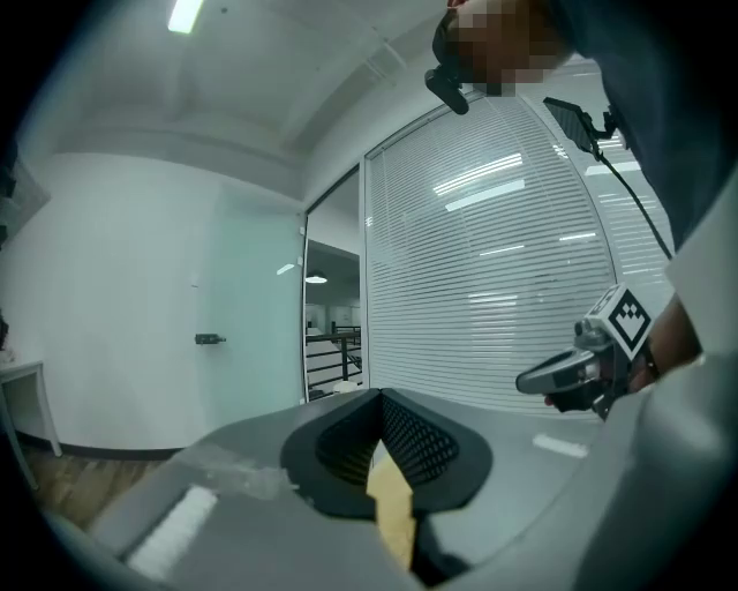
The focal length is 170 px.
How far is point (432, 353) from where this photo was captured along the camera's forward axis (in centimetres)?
71.7

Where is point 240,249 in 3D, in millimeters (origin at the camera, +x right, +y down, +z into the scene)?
(-1100, -396, 1245)

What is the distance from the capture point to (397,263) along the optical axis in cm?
88.2

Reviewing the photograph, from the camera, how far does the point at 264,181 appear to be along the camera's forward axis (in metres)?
1.450

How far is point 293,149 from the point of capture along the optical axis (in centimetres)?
169.7

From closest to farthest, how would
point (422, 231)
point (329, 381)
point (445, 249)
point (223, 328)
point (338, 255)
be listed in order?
point (445, 249) < point (422, 231) < point (223, 328) < point (329, 381) < point (338, 255)

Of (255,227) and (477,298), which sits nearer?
(477,298)

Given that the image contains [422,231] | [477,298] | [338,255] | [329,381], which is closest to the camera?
[477,298]

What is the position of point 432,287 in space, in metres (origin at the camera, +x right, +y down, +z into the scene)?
(0.276, -0.039, 0.745)

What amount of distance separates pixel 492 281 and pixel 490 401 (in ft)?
1.519

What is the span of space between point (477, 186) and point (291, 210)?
1668mm

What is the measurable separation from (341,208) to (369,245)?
1.661m

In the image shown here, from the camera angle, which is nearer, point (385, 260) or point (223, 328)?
point (385, 260)

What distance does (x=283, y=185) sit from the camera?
5.260 feet

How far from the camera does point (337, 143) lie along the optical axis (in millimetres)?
1379

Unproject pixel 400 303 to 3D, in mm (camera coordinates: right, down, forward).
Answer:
(148, 31, 851)

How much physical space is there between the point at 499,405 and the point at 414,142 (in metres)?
1.411

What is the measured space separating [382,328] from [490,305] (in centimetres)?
52.8

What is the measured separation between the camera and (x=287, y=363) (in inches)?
56.84

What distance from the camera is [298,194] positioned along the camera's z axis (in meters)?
1.722

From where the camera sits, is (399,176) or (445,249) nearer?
(445,249)

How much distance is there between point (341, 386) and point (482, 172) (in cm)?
211.0

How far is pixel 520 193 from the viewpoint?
0.495m
